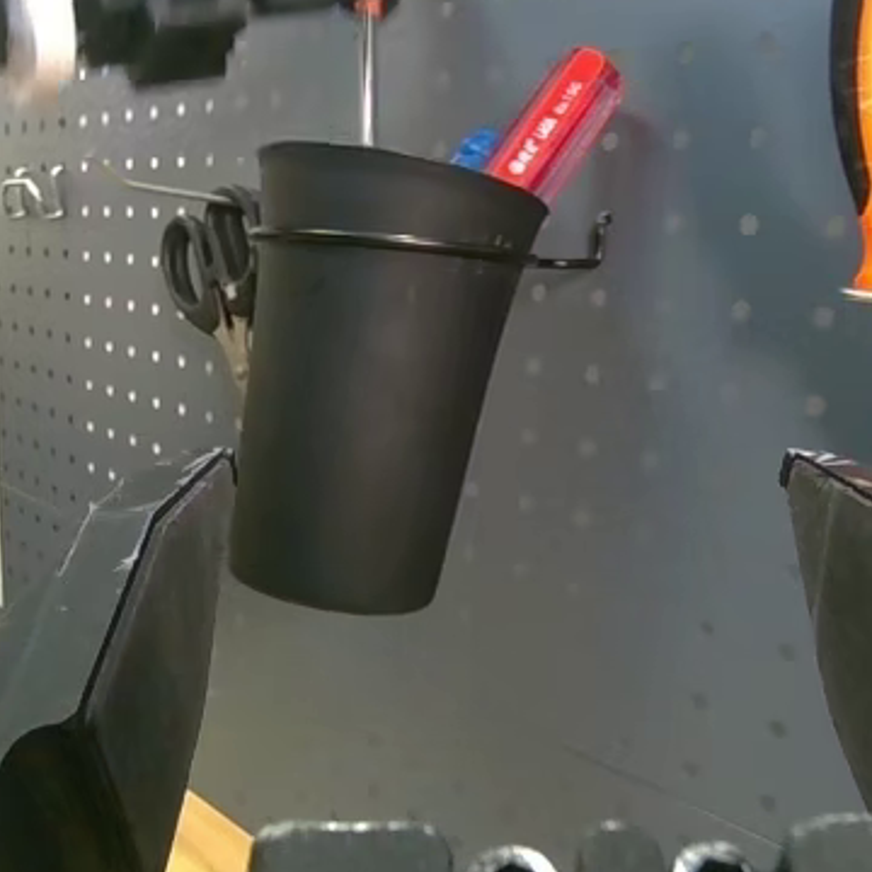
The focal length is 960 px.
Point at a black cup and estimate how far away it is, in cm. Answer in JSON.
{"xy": [374, 366], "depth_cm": 24.7}
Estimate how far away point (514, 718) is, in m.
0.350
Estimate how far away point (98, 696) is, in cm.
8.0
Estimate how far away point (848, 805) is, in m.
0.267
